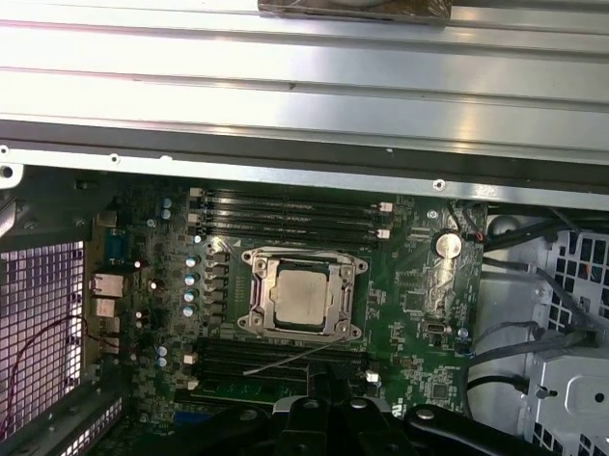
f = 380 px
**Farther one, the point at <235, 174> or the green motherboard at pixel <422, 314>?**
It would be the green motherboard at pixel <422, 314>.

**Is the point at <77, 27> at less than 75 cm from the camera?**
yes

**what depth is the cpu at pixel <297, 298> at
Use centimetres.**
31 cm, roughly.

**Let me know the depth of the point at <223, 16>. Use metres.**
0.33 m or so.

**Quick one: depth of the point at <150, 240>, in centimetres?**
About 32 cm.

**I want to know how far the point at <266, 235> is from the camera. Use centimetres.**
The point at <266, 235> sits about 32 cm away.

